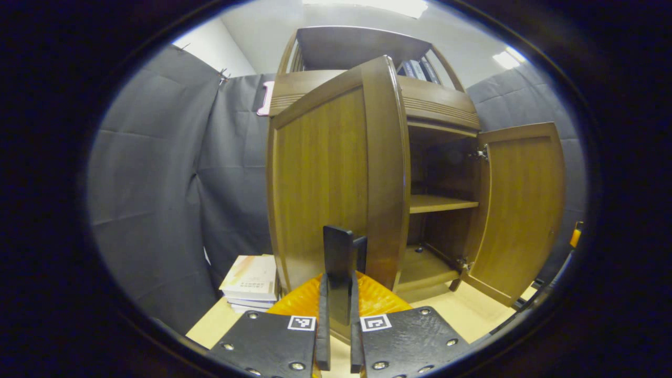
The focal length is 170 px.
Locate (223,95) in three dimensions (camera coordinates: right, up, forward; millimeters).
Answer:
(-833, 811, 842)

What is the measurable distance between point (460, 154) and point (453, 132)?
149mm

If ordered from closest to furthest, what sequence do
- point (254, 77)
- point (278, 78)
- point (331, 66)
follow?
point (278, 78)
point (331, 66)
point (254, 77)

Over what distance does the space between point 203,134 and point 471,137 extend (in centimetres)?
135.5

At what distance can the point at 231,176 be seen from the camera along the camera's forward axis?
2.799ft

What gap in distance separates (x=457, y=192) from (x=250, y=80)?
5.157 feet

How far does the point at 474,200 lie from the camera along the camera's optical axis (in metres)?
0.40

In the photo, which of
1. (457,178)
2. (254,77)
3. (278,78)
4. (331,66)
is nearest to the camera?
(278,78)

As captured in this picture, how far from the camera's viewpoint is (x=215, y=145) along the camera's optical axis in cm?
81.7

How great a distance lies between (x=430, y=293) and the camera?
428 mm

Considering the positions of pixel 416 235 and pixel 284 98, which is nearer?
pixel 284 98

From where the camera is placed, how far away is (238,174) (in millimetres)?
871

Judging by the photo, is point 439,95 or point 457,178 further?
point 457,178

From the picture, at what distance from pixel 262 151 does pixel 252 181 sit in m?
0.21

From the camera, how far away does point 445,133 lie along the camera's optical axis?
1.241 feet

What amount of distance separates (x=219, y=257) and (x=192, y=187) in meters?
0.52

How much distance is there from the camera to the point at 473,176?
0.40 meters

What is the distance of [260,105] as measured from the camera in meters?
0.94

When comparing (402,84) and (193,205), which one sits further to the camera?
(193,205)

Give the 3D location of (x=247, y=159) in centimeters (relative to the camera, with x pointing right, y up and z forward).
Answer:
(-53.0, 21.7, 89.4)

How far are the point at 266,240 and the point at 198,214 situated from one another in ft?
1.50

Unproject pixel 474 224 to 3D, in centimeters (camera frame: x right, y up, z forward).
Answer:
(44.7, -12.1, 39.4)

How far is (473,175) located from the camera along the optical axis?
0.40m
